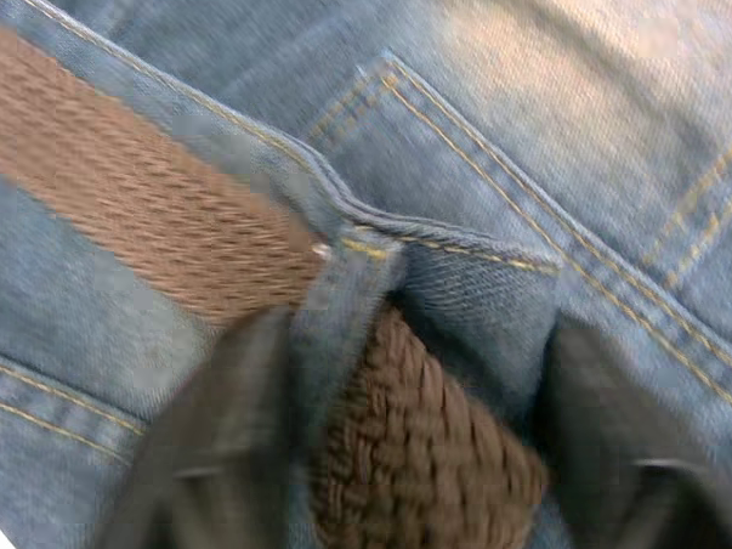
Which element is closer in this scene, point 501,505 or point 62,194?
point 501,505

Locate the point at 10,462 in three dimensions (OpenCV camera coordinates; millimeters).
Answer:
(-76, 40, 100)

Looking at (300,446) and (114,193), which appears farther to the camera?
(114,193)

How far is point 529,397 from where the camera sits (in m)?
0.08

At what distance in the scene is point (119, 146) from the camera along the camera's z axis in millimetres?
108

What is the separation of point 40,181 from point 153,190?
0.102 ft

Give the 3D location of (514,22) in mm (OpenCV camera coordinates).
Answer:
(40, -67, 126)

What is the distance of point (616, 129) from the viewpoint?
11.3 centimetres

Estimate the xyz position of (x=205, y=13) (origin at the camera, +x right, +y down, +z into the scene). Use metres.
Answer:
(-0.047, -0.075, 0.135)

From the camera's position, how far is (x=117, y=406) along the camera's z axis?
0.337 ft

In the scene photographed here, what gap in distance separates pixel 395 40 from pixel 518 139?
44 mm

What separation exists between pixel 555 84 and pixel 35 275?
13.5 centimetres

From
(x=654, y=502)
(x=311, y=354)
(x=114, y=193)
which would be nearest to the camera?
(x=654, y=502)

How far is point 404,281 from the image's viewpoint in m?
0.09

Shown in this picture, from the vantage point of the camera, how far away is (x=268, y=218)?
0.10 m

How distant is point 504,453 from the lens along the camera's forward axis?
69 mm

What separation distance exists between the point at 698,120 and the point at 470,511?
101 millimetres

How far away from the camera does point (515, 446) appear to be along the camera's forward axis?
7.1 centimetres

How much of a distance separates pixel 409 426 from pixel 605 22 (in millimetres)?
113

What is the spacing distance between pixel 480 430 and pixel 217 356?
4.2cm

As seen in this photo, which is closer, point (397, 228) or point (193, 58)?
point (397, 228)

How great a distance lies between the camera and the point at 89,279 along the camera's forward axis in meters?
0.11

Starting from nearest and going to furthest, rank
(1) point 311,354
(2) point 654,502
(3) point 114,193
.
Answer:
(2) point 654,502, (1) point 311,354, (3) point 114,193
